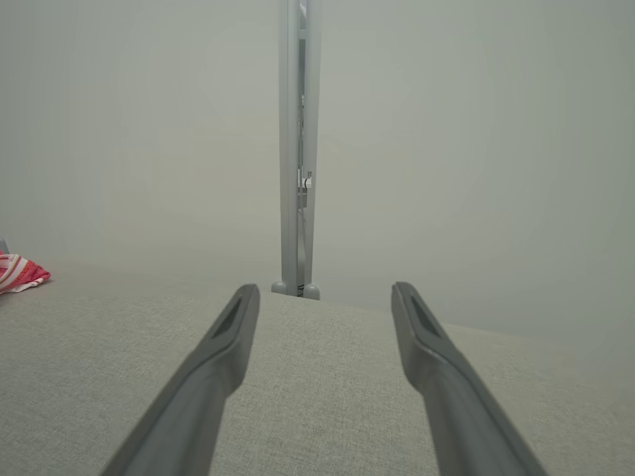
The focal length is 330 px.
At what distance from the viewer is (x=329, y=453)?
0.212 m

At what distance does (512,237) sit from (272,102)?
511 millimetres

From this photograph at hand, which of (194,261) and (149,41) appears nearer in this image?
(149,41)

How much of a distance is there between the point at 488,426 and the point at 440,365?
17 millimetres

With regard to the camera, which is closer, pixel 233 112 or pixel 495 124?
pixel 495 124

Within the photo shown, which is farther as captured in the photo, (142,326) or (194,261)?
(194,261)

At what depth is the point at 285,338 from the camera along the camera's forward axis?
1.110 feet

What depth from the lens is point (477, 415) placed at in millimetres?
60

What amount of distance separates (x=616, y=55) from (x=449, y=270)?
1.353ft

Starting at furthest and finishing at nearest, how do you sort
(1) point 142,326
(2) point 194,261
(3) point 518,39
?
(2) point 194,261 → (3) point 518,39 → (1) point 142,326

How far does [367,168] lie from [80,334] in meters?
0.508

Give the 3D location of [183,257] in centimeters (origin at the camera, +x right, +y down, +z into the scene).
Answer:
(-33.1, 4.9, 80.7)

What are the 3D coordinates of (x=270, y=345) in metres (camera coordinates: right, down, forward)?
(-0.047, 0.109, 0.324)

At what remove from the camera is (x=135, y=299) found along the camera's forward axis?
412 millimetres

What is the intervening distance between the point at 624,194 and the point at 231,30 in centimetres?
72.8

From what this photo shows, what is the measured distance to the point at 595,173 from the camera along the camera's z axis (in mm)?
520

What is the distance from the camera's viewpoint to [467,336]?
0.373 metres

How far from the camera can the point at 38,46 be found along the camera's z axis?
73.5 cm

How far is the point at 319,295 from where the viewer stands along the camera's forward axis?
74.0cm

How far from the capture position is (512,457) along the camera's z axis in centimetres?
5.1

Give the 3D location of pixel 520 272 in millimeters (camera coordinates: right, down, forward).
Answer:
(382, 64, 599)

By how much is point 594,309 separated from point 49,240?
1.328m

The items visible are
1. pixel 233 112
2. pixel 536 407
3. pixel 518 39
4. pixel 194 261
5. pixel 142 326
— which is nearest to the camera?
pixel 536 407
